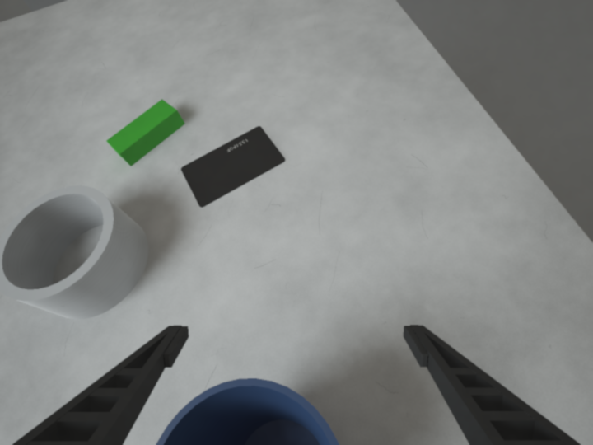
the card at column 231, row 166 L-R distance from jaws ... Left 5.8 cm
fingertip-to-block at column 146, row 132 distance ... 28.8 cm
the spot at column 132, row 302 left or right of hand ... Left
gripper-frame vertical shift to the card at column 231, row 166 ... Up 4.1 cm
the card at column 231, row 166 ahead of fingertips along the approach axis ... 22.0 cm
